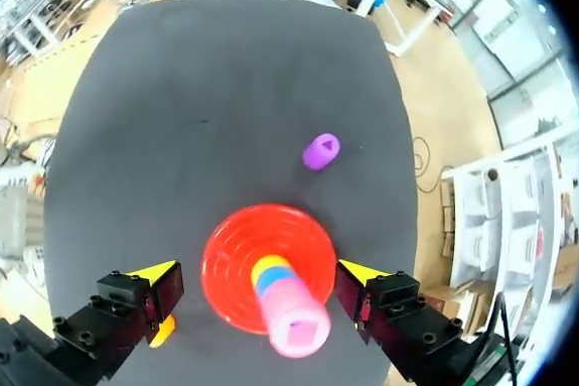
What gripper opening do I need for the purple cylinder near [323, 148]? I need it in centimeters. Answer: About 3.2 centimeters.
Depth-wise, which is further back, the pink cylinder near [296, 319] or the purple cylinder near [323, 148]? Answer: The purple cylinder.
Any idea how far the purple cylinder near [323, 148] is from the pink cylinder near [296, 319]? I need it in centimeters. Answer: About 19.1 centimeters.
